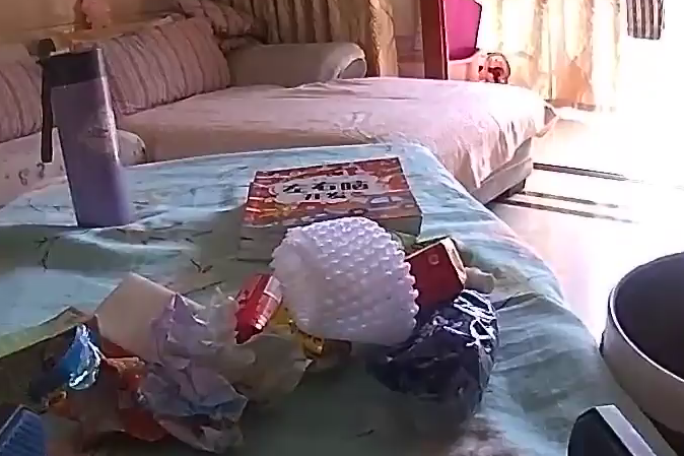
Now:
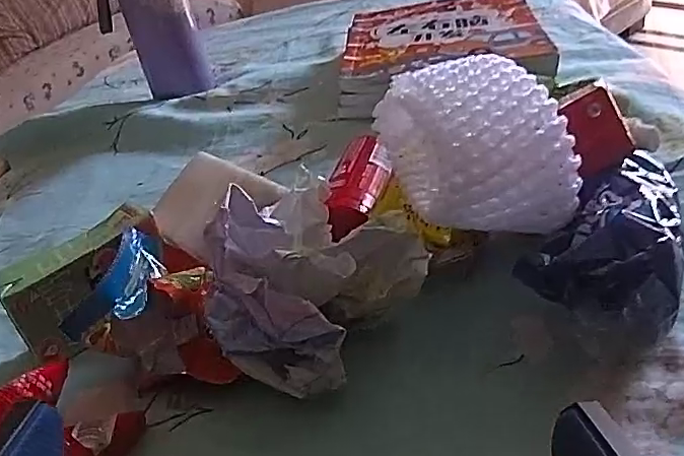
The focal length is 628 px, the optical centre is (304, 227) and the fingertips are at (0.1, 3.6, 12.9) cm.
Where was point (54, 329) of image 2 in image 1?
[14, 394]
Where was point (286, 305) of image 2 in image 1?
[207, 378]
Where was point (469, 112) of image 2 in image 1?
[340, 257]
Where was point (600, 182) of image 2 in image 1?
[434, 310]
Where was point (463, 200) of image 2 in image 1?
[331, 316]
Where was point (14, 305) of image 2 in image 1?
out of view
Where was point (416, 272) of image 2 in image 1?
[297, 369]
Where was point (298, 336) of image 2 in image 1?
[214, 402]
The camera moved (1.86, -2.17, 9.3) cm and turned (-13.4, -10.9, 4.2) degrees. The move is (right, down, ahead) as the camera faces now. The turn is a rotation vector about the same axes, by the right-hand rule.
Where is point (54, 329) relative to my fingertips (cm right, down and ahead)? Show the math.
In image 1: (14, 394)
Lens distortion: too large to triangulate
Depth ~ 27.9 cm
Right of the camera ~ -11.9 cm
Down from the camera ~ 4.8 cm
From the fingertips = (right, down, depth) - fingertips = (-11.9, 4.8, 27.9) - (0.1, 3.6, 12.9) = (-12.0, 1.2, 15.0) cm
Would the fingertips close on that exact spot? no
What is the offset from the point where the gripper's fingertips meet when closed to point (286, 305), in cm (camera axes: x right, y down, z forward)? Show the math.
In image 1: (207, 378)
Lens distortion: too large to triangulate
Depth ~ 20.1 cm
Right of the camera = (x - centre x) * depth / focal length = (286 - 304) * 20.1 / 628 = -0.6 cm
Down from the camera = (y - centre y) * depth / focal length = (305 - 227) * 20.1 / 628 = 2.5 cm
From the fingertips = (right, down, depth) - fingertips = (-0.6, 2.5, 20.1) - (0.1, 3.6, 12.9) = (-0.7, -1.1, 7.2) cm
Would the fingertips close on that exact spot? no
